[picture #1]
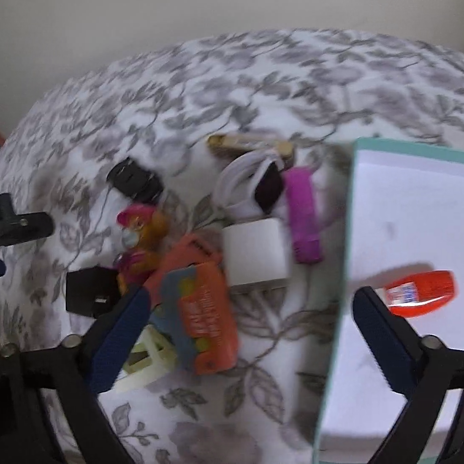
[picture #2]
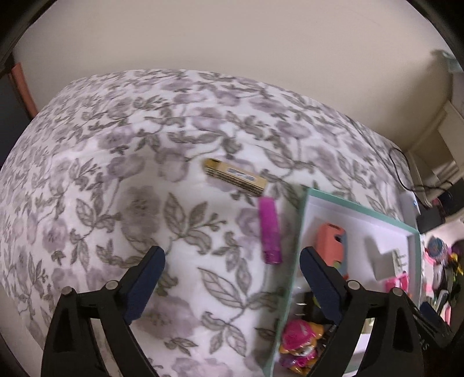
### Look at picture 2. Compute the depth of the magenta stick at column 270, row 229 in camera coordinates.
It's roughly 202 mm from the lens.

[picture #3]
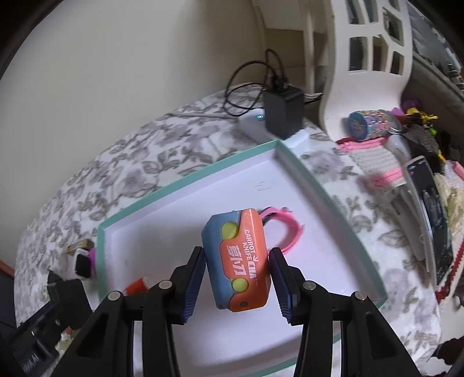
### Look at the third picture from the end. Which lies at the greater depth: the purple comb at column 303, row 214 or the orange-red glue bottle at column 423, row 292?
The purple comb, I'd say.

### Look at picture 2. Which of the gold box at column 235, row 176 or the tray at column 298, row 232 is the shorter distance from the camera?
Closer: the tray

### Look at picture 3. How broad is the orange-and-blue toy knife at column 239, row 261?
Roughly 40 mm.

